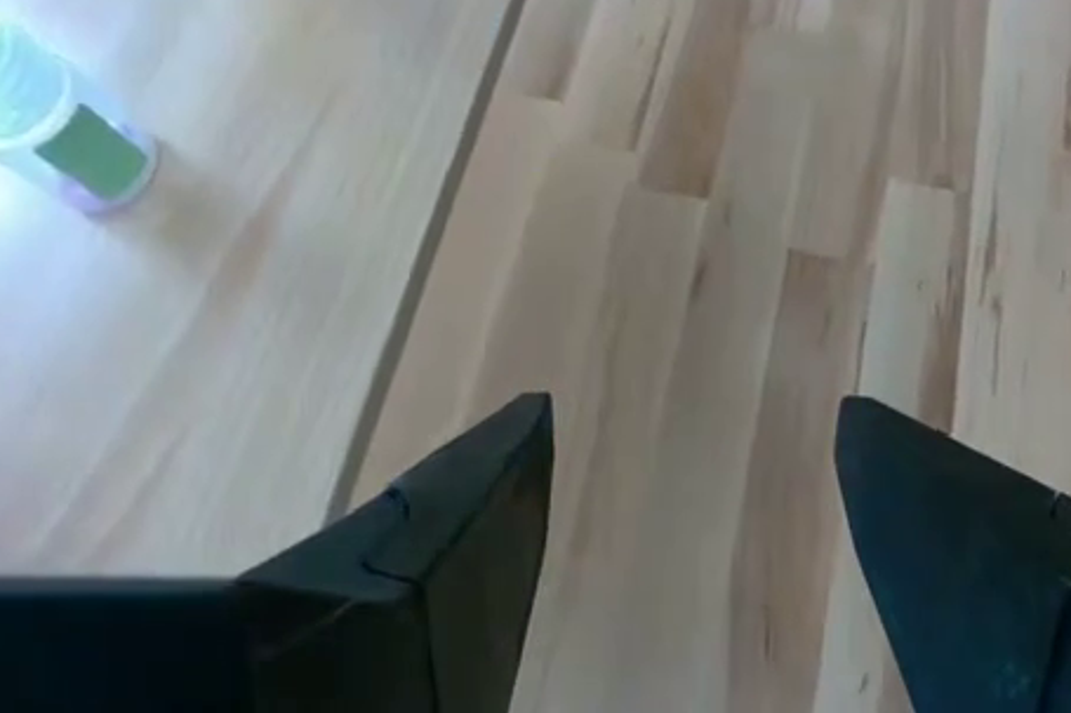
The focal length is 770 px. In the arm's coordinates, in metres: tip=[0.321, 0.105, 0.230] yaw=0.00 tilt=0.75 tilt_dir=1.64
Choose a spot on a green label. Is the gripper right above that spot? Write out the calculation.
Green label: at (88, 151)
Going straight down, the gripper lands at: (705, 563)
Gap right in the image ~ -0.177 m
Gap up in the image ~ 0.101 m
Image right, in the arm's axes = (cos(yaw), sin(yaw)) = (cos(0.00), sin(0.00)) = (1.000, 0.000)
Image up, in the arm's axes = (-sin(yaw), cos(yaw)) = (0.000, 1.000)
Move = gap right * image right + gap up * image up = -0.177 * (1.000, 0.000) + 0.101 * (0.000, 1.000) = (-0.177, 0.101) m
New position = tip + move = (0.321, 0.105) + (-0.177, 0.101) = (0.144, 0.206) m
Distance to move = sqrt((-0.177)**2 + 0.101**2) = 0.204 m
Lined up (within 0.02 m)? 0.204 >= 0.02, so no
